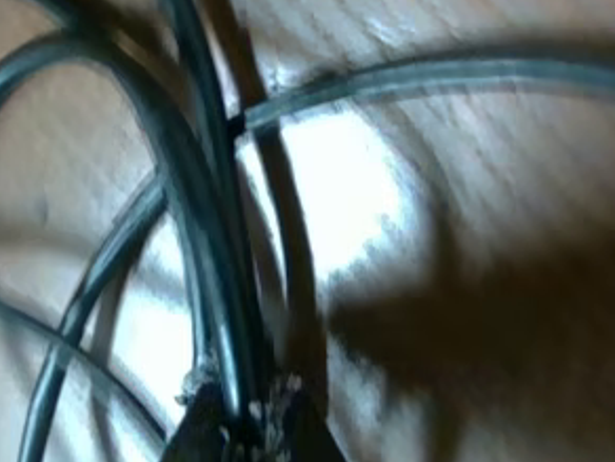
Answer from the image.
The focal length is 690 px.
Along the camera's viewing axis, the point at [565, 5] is 8.0 cm out.
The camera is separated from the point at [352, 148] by 9.6 cm.
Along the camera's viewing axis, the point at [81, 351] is 12.7 cm out.
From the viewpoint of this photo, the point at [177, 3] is 9.6 cm away.
